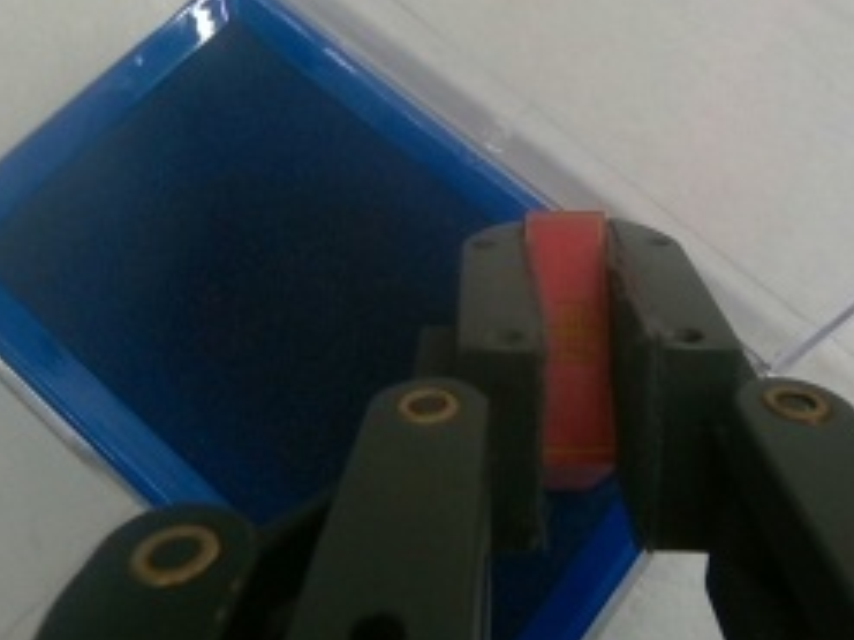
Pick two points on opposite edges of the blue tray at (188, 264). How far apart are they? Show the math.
Real size ≈ 8.2 cm
Edge pixels: (66, 429), (348, 57)
Size in the image = √((348 − 66)² + (429 − 57)²) = 467 px
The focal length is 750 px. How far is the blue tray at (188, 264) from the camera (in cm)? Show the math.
Depth = focal length × real size / size in the image = 750 × 8.2 / 467 = 13.2 cm
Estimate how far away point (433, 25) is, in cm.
17.1
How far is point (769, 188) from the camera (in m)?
0.162
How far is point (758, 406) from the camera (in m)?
0.071
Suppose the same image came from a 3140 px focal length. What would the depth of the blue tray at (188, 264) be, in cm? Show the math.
Depth = focal length × real size / size in the image = 3140 × 8.2 / 467 = 55.1 cm
